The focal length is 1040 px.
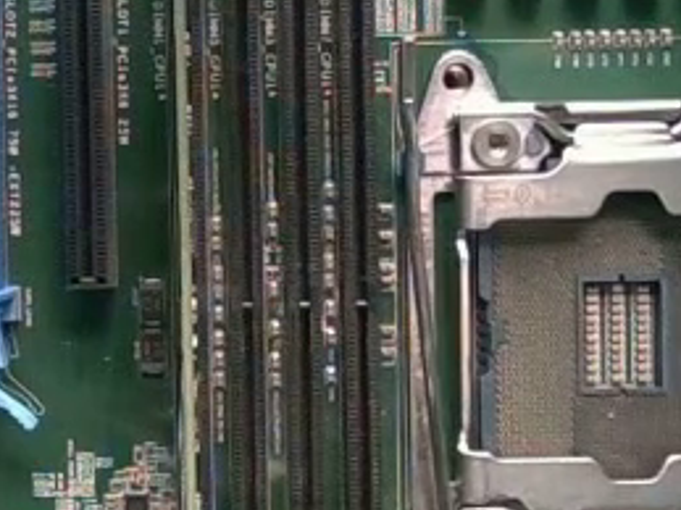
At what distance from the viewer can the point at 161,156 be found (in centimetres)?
19.1

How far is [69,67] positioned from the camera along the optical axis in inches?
7.18

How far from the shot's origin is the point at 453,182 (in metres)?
0.195

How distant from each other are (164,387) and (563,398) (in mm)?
74

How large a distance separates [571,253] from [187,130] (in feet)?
0.242

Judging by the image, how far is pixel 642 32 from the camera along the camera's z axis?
0.201 metres

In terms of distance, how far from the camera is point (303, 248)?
0.193 m

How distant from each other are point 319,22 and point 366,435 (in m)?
0.077

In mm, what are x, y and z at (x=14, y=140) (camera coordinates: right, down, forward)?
(-61, -21, 187)

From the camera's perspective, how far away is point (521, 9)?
0.650 ft

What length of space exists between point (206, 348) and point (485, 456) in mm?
54

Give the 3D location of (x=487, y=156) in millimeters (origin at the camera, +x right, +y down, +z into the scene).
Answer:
(26, -18, 191)

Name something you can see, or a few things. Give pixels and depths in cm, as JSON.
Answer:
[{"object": "pale edge-on strip", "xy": [185, 258], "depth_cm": 18.8}]

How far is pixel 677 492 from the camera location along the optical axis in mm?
198

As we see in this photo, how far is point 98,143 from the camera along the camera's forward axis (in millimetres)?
183
